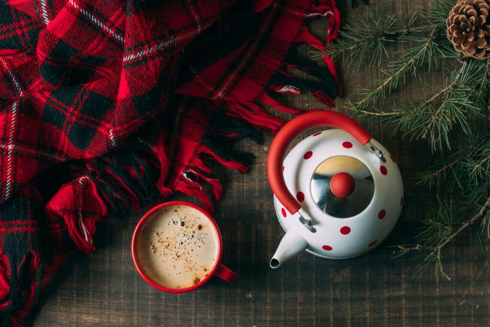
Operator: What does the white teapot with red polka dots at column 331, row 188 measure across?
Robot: Approximately 21.1 cm
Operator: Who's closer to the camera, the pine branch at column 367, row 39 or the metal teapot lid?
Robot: The metal teapot lid
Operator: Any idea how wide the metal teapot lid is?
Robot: Approximately 8.8 cm
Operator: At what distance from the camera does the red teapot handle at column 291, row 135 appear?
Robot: Approximately 89.8 cm
